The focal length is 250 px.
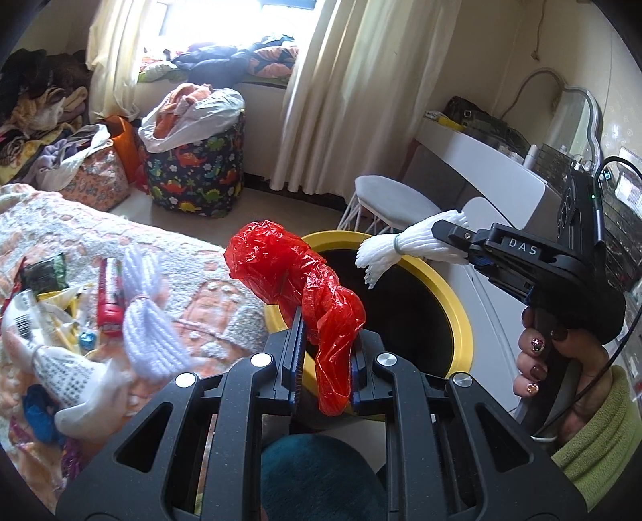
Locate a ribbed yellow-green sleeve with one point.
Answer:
(602, 441)

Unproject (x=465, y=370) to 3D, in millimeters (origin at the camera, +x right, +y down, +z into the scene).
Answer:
(164, 130, 222)

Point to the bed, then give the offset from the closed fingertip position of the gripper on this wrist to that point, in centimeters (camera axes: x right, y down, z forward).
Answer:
(188, 256), offset (-16.6, -3.3, 14.9)

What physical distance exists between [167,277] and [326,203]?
4.161ft

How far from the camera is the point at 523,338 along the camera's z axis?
0.136m

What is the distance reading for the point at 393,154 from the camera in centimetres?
118.0

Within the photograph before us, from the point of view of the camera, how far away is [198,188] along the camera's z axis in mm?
994

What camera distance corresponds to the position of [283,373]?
7.7 centimetres

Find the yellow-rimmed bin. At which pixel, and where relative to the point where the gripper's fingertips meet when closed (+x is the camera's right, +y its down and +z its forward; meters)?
(449, 296), offset (0.189, 0.026, 0.195)

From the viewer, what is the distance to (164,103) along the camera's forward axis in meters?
0.792

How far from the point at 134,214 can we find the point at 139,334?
1.213 meters

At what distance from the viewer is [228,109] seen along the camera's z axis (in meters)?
0.860

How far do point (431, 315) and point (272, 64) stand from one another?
1.346m

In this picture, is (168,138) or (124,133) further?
(124,133)

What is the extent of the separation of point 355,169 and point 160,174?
98.5cm

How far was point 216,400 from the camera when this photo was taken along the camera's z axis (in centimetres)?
6.4

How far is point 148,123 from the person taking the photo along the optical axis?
2.540 ft

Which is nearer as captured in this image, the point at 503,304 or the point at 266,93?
the point at 503,304

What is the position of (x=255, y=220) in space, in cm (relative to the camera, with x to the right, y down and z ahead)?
(-33.0, -17.9, 122.4)

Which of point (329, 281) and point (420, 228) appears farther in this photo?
point (420, 228)
